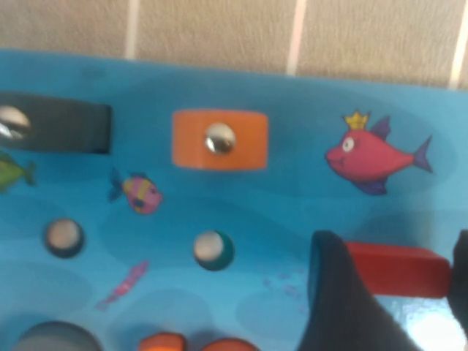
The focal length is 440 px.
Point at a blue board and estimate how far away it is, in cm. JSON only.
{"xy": [270, 208], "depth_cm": 13.3}
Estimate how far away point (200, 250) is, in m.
0.135
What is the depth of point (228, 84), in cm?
13.0
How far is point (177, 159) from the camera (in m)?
0.107
